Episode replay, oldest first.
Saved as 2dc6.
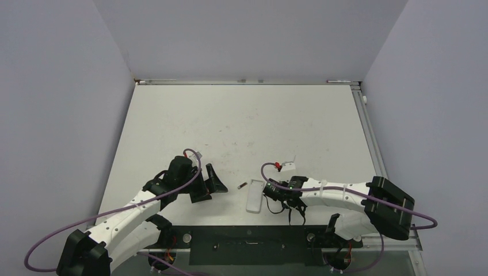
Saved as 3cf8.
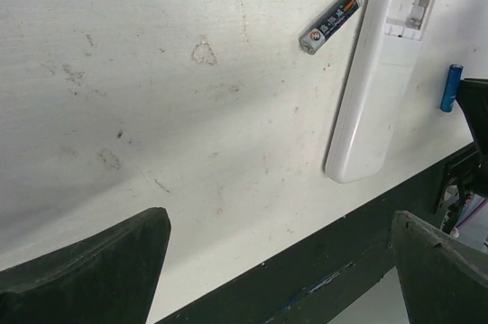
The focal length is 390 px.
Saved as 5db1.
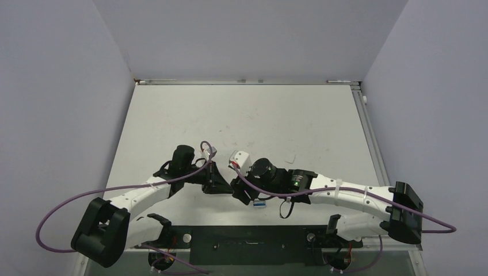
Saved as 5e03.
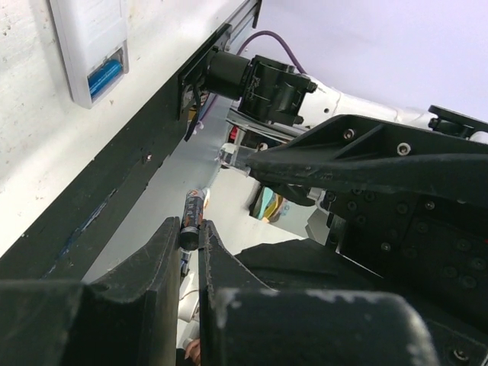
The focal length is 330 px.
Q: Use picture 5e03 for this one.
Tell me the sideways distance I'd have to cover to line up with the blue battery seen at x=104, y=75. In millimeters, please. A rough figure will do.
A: 67 mm to the left
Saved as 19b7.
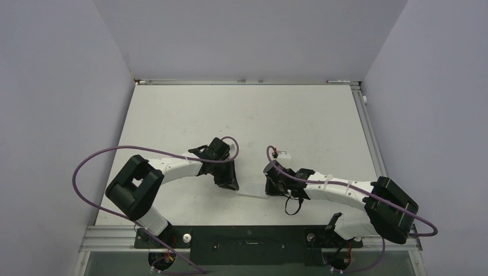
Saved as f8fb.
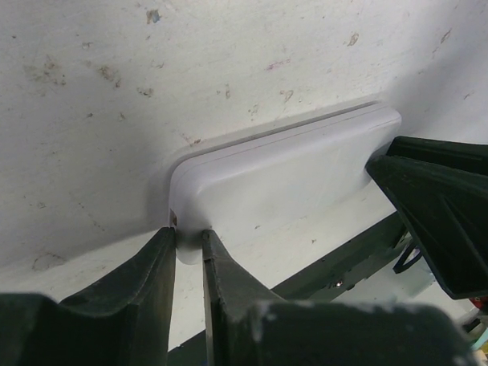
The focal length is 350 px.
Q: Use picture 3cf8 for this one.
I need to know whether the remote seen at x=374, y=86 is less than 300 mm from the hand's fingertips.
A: Yes
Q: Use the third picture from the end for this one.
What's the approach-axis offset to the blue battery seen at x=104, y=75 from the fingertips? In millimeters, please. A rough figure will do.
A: 130 mm
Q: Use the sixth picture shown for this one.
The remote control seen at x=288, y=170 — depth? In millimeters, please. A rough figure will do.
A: 151 mm
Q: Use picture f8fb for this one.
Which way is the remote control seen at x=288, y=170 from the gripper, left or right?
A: Right
